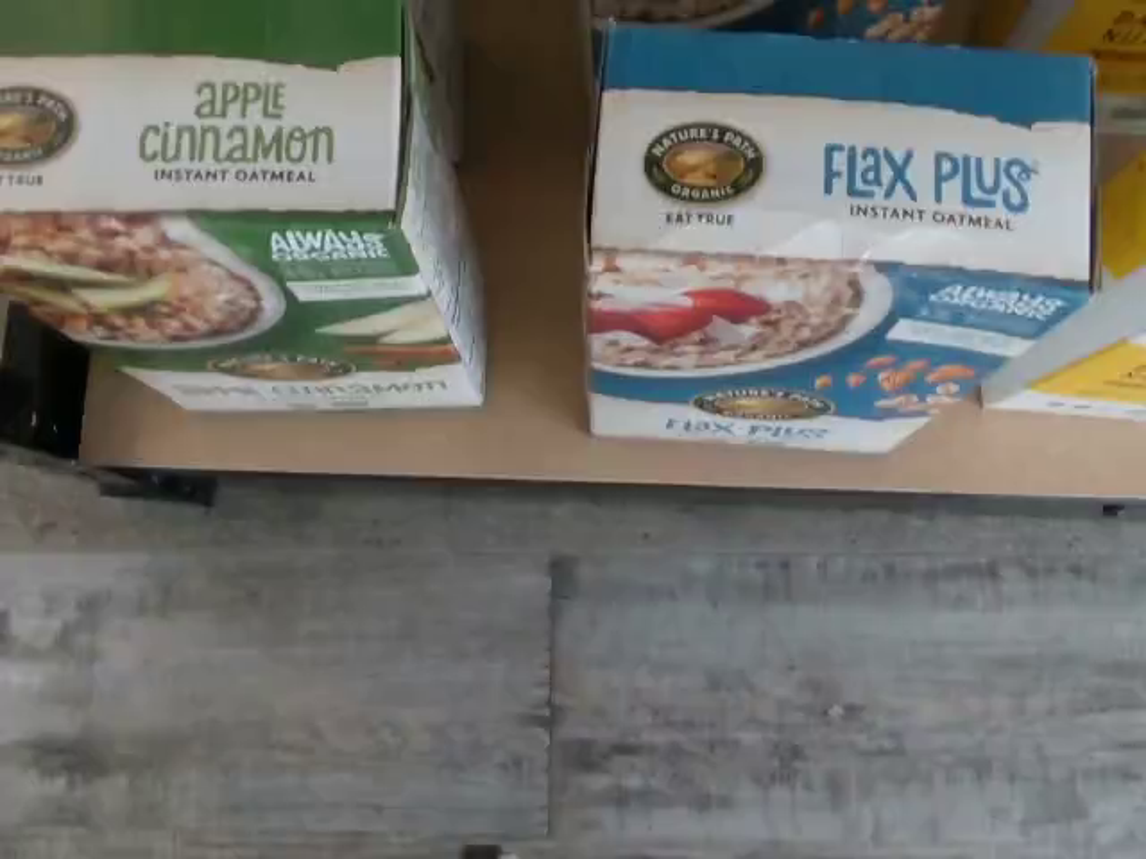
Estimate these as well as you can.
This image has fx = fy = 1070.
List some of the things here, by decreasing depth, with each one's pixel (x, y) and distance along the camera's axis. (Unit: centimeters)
- green oatmeal box: [249, 204], 26.7 cm
- blue oatmeal box: [797, 242], 26.2 cm

